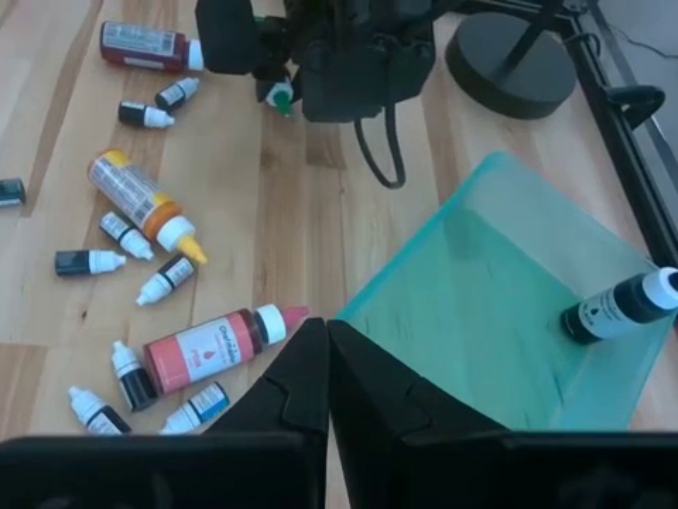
The longest visible dimension of the pink-capped red bottle at (202, 351) is 12cm.
Of the orange bottle at (117, 177) and the pink-capped red bottle at (202, 351), the one with the larger depth is the orange bottle.
Edge to edge, the pink-capped red bottle at (202, 351) spans 3cm.
The vector from the pink-capped red bottle at (202, 351) to the white cap at (269, 311) has a length of 6cm.
The span of the orange bottle at (117, 177) from edge to edge is 3cm.
Judging from the image, the orange bottle at (117, 177) is about 12cm long.
